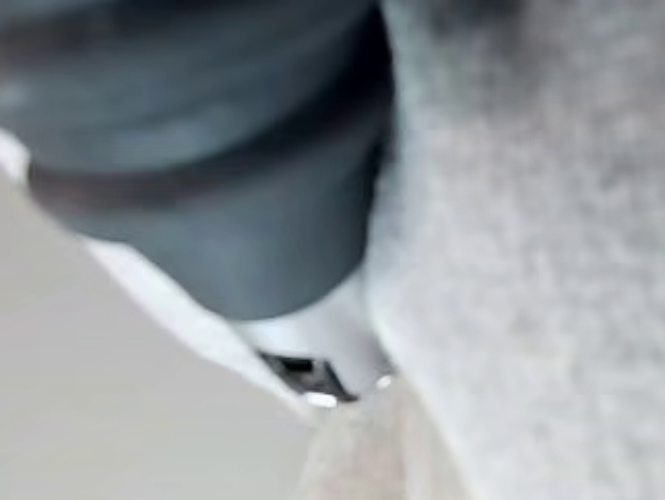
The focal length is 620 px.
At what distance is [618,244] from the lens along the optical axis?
0.060 metres

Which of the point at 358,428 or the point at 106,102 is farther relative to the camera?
the point at 358,428

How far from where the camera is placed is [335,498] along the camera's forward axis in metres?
0.100

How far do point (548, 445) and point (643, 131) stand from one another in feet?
0.118

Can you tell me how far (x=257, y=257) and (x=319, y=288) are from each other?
1.1cm

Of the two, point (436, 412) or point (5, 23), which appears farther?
point (436, 412)

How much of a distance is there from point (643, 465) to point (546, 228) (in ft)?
0.086

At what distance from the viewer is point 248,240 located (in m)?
0.077

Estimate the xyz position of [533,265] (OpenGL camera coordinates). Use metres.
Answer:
(0.022, -0.002, -0.067)

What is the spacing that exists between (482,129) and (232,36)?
29mm

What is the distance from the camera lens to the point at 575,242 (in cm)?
6.3

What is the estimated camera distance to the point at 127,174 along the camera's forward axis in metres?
0.068

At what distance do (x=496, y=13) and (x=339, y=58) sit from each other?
1.8 centimetres

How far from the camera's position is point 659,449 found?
59 millimetres

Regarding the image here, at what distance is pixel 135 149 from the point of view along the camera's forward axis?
2.63 inches

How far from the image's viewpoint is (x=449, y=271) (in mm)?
76

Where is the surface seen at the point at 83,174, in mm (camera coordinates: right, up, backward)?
(-26, 8, -68)

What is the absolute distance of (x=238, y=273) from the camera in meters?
0.081

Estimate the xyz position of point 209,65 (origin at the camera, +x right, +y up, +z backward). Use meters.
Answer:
(-0.012, 0.018, -0.062)
